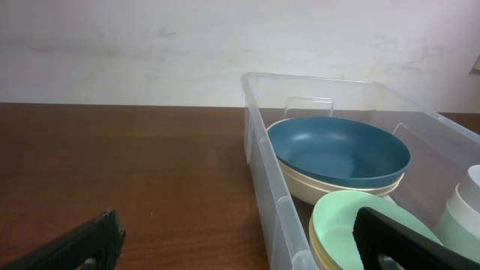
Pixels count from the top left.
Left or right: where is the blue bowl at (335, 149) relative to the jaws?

right

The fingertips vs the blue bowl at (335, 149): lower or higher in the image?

lower

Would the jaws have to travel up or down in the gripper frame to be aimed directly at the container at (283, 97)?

down

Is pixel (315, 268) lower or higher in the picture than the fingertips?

lower

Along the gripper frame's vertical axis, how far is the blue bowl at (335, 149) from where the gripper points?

down: 14.2 cm

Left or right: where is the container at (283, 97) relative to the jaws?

right

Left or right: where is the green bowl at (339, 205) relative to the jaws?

right

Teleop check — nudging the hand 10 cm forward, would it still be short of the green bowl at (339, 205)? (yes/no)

yes

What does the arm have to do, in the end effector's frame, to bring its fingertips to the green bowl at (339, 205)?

right: 10.9 cm, down: 11.6 cm and forward: 13.8 cm

